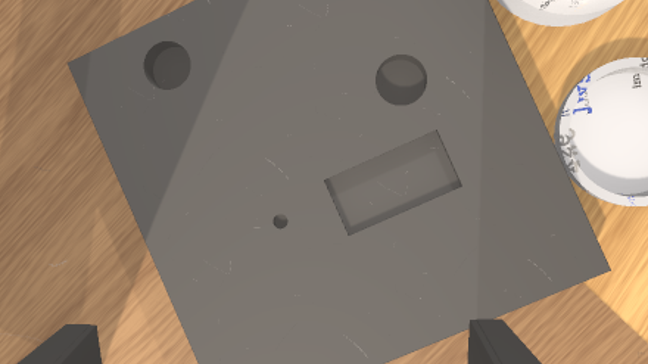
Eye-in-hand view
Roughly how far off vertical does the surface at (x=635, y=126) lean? Approx. 90°.
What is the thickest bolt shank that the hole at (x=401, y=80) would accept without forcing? Approx. 2.0 centimeters.
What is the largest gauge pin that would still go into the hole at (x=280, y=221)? Approx. 0.6 centimeters.
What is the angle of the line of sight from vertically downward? Approx. 5°.
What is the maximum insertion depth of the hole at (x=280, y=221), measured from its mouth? Approx. 0.4 centimeters.
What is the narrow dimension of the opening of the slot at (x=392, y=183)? Approx. 2.4 centimeters.
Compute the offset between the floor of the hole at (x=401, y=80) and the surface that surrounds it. Approx. 0.9 centimeters.
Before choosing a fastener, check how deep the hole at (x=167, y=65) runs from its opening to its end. Approx. 0.9 centimeters.
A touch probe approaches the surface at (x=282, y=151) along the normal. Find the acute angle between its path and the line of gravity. Approx. 0°.
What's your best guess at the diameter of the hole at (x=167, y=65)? Approx. 2.0 centimeters.
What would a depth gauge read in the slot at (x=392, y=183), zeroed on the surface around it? Approx. 0.4 centimeters.
